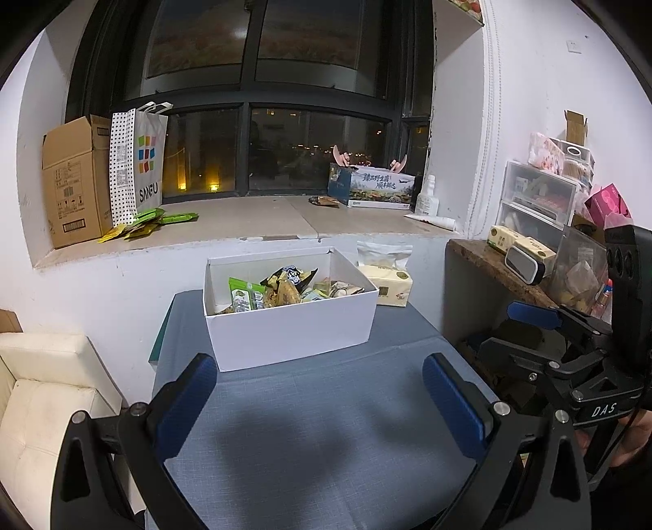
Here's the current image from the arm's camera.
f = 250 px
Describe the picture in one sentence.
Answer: A robot's gripper arms reach toward a cloth-covered table holding an open white box of snack packets, in front of a dark window.
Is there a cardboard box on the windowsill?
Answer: Yes, on the left side.
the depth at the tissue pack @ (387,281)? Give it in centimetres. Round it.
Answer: 55
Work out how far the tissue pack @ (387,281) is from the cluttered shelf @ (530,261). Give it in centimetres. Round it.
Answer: 42
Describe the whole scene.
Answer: A table with a blue-grey cover stands below a wide windowsill, with an open white box of packaged snacks and a tissue pack on it. The sill holds a cardboard box, a paper bag, green and yellow packets and a few other items, and it is dark outside. A cream seat is at the left, while clear storage containers and black robot parts are at the right.
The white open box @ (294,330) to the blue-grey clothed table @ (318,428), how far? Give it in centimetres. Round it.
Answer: 15
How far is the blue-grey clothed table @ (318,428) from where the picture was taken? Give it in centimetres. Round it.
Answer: 31
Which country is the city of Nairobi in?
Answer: Nairobi is in Kenya.
